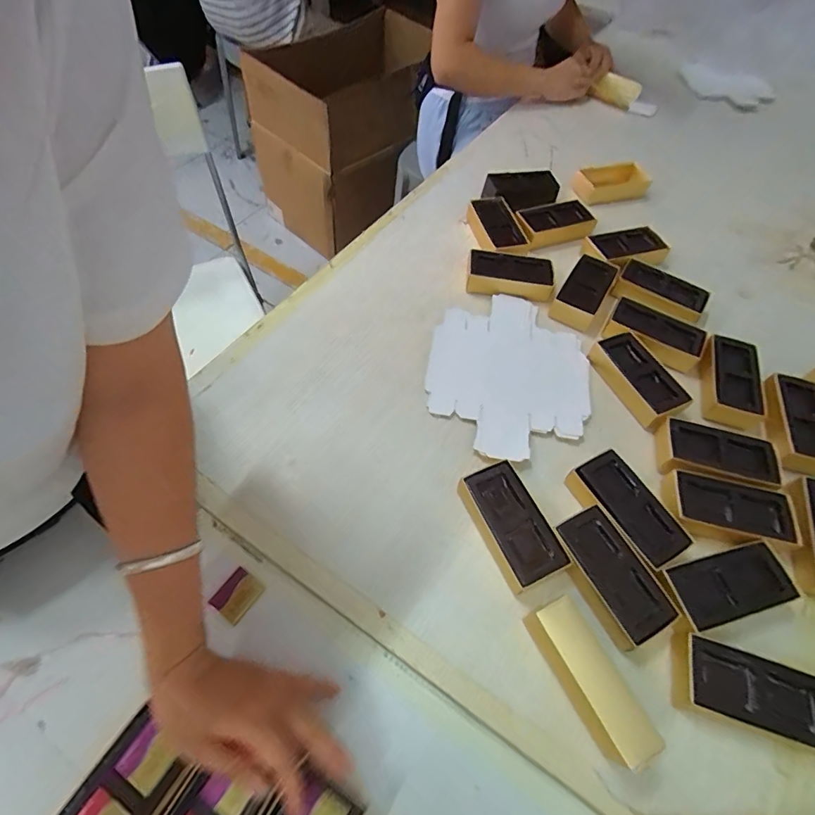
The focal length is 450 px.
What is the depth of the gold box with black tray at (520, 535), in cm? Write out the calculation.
Edge pixels: (481, 469), (543, 579)
Actual span ≈ 12.2 cm
Apparent span = sqrt((543 - 481)^2 + (579 - 469)^2) = 126 px
Depth = focal length * actual span / apparent span = 450 * 12.2 / 126 = 43.6 cm
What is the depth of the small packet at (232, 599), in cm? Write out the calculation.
Edge pixels: (254, 576), (220, 615)
Actual span ≈ 4.5 cm
Apparent span = sqrt((254 - 220)^2 + (615 - 576)^2) = 52 px
Depth = focal length * actual span / apparent span = 450 * 4.5 / 52 = 38.9 cm
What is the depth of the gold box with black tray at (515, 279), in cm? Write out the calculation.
Edge pixels: (468, 271), (554, 282)
Actual span ≈ 11.8 cm
Apparent span = sqrt((554 - 468)^2 + (282 - 271)^2) = 87 px
Depth = focal length * actual span / apparent span = 450 * 11.8 / 87 = 61.0 cm
